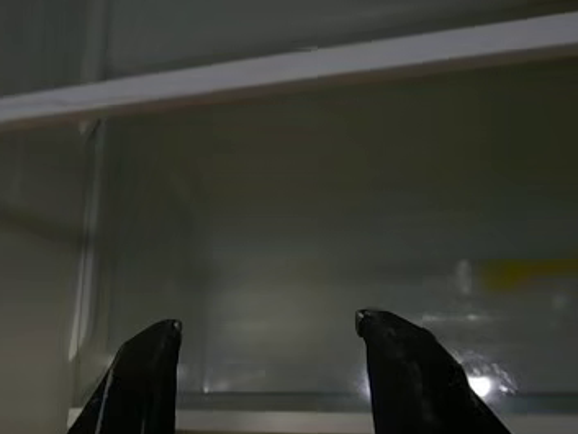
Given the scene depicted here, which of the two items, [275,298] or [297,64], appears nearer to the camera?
[297,64]

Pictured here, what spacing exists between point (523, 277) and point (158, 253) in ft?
0.797

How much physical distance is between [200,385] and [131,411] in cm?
36.4

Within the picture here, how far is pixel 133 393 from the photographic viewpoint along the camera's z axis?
0.083 meters

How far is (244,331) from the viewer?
44.2 centimetres

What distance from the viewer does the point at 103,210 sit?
1.577ft

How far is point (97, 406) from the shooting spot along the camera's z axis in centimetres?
8.2

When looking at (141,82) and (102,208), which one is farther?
(102,208)

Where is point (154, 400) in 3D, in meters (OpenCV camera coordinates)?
(-0.017, 0.024, 0.084)

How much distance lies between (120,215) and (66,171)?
0.180ft

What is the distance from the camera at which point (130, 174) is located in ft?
1.627

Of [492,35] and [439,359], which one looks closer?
[439,359]

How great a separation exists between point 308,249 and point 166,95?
0.764 ft

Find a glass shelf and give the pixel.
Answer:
(344, 69)

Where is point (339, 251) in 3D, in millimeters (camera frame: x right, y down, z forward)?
(33, 23, 446)

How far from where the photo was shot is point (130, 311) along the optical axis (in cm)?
46.9

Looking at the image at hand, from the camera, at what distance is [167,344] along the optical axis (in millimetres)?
97

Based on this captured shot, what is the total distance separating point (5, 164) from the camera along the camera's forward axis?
392mm
